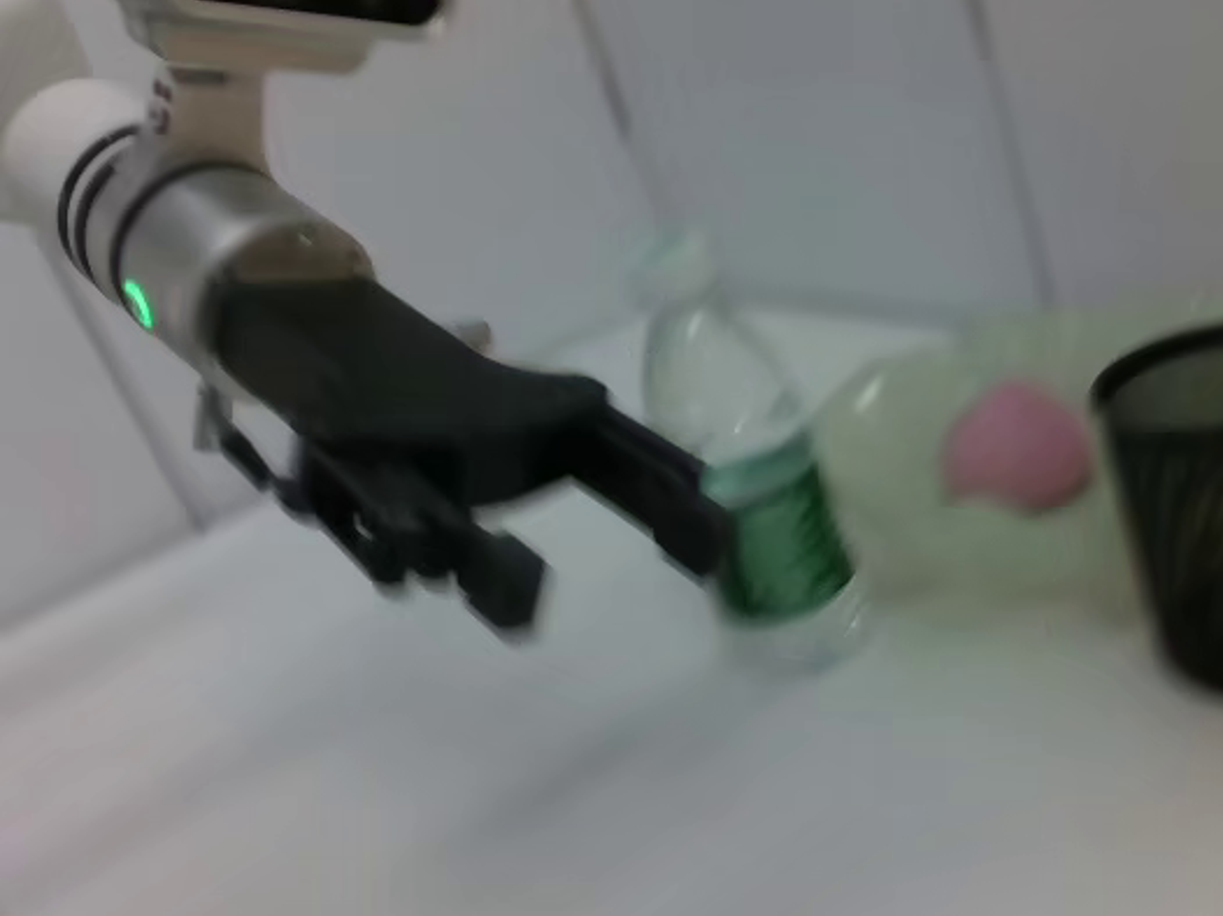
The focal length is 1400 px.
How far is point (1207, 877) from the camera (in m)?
0.39
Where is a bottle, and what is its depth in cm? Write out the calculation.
Pixel: (721, 398)
Edge pixels: (663, 243), (820, 663)
Apparent span = √((820 − 663)² + (663 − 243)²) = 448 px
True span ≈ 17.2 cm
Depth = focal length × true span / apparent span = 1400 × 17.2 / 448 = 53.8 cm
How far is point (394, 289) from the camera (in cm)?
100.4
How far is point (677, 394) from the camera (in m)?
0.51
